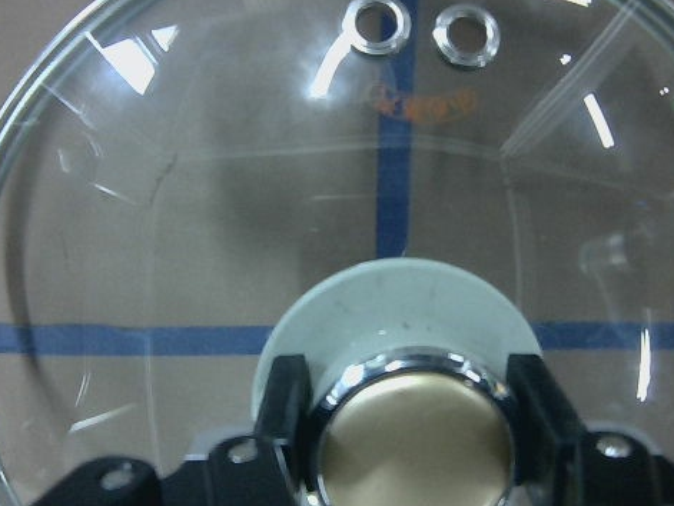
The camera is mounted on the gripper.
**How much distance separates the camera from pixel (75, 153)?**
19.4 centimeters

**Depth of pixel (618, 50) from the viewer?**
18.5 centimeters

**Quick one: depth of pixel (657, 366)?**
21.4 centimeters

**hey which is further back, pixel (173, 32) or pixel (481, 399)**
Pixel (173, 32)

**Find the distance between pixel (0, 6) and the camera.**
18.8 centimeters

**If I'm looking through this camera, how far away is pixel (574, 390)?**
22.1 centimeters

